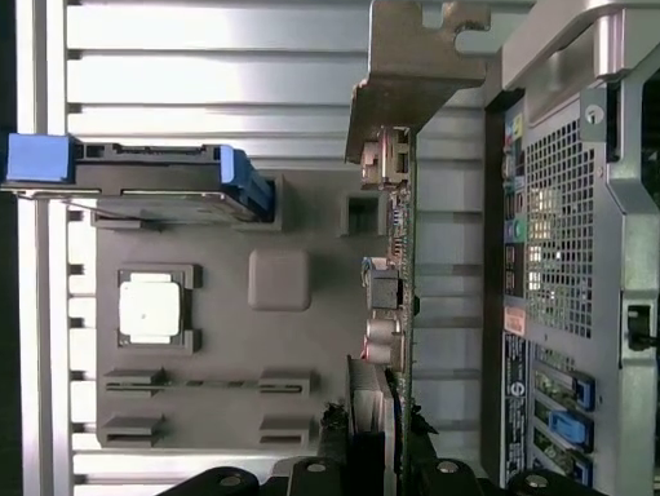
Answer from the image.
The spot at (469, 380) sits 0.38 meters from the camera.
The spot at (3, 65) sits 1.26 meters from the camera.
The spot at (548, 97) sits 0.30 meters from the camera.
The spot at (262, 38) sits 0.39 meters from the camera.
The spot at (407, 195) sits 0.14 meters from the camera.
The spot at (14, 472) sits 1.25 meters from the camera.
